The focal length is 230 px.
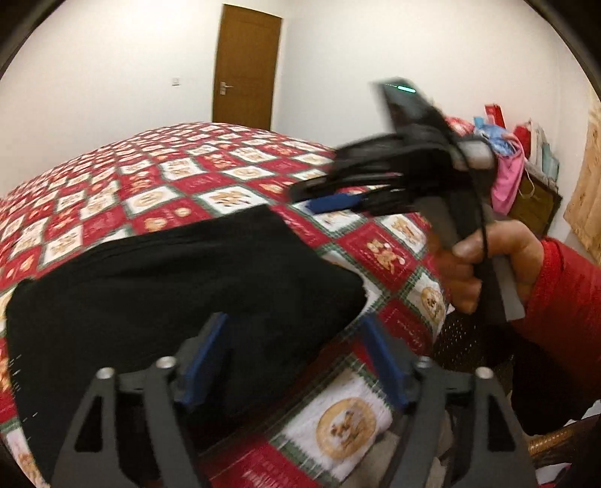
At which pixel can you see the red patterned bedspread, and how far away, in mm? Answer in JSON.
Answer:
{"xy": [210, 169], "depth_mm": 440}

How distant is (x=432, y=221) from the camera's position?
0.151 m

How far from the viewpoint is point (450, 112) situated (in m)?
1.289

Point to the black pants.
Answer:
[169, 285]

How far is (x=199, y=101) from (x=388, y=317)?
262.7 cm

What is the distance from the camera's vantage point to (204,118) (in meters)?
2.052

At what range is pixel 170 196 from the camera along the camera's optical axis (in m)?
0.318

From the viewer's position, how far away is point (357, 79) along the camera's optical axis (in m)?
1.673

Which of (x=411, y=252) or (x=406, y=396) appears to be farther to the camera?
(x=411, y=252)

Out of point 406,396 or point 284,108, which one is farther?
point 284,108

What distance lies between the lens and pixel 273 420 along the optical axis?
0.126 metres

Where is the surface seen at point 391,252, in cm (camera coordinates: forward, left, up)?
(28.9, -13.0, 0.5)

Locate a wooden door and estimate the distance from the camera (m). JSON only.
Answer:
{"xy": [246, 68], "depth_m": 1.959}

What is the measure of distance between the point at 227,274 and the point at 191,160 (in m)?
0.447

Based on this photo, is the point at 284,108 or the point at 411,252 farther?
the point at 284,108

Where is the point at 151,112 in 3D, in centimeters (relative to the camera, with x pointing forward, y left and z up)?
(155.7, 135.9, 136.8)

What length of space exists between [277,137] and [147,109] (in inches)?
70.03

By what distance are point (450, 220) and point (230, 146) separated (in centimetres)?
64.6

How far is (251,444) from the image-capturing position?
11.0cm

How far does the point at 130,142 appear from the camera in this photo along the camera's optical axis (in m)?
0.857
